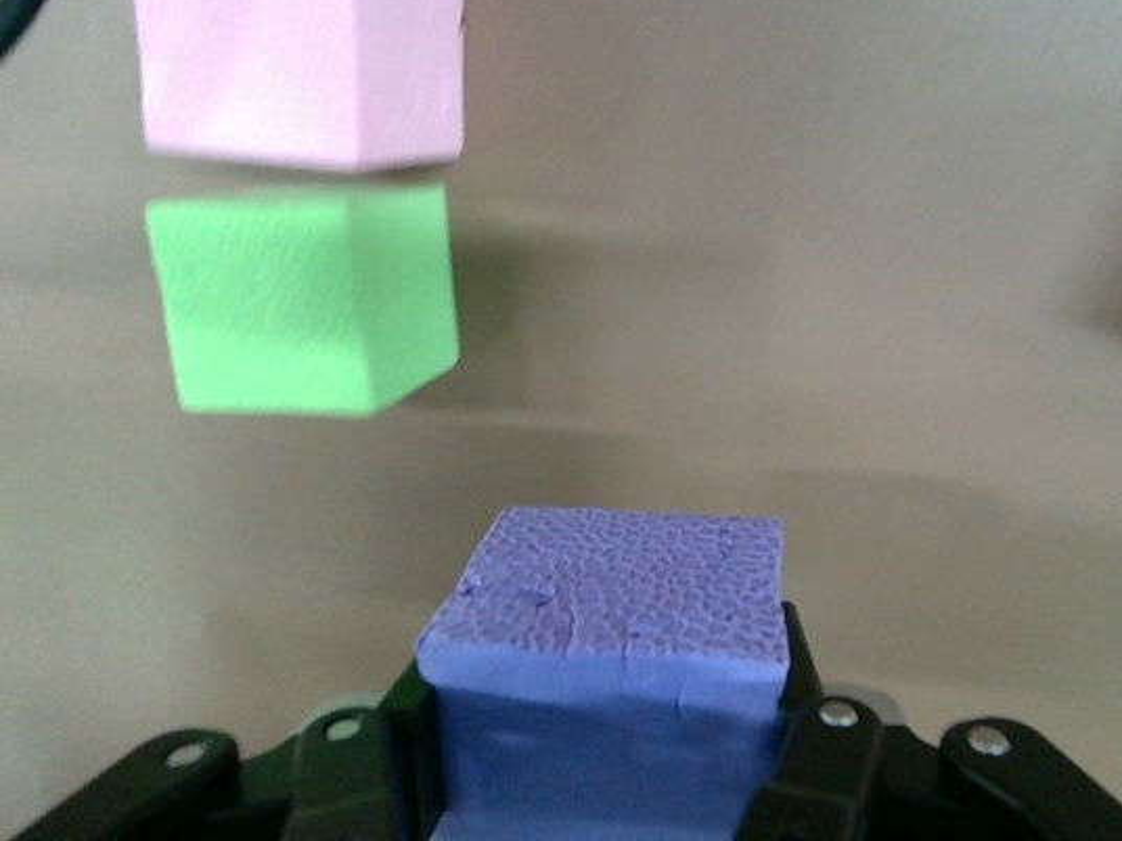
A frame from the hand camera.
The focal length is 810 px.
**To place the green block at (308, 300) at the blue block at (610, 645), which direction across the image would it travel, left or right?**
Right

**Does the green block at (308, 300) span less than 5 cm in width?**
No

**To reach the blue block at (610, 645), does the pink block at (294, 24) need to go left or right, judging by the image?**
Right

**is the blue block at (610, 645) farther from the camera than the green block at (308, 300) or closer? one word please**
Closer

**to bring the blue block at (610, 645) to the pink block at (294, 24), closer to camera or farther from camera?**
Farther

